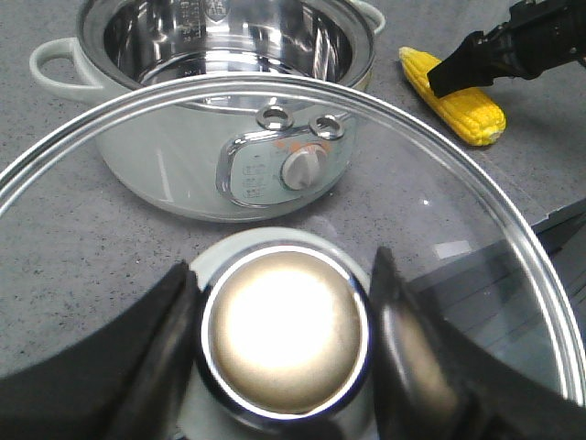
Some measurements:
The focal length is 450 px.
> If the knob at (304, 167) were spun around to face directly toward the corn, which side of the picture would it be facing, left or right?
(A) left
(B) right
B
> Would moving the gripper leftward in the image take it from the corn toward the knob?
(A) yes
(B) no
A
> Does the corn fall short of being as far from the camera as the knob?
(A) yes
(B) no
B
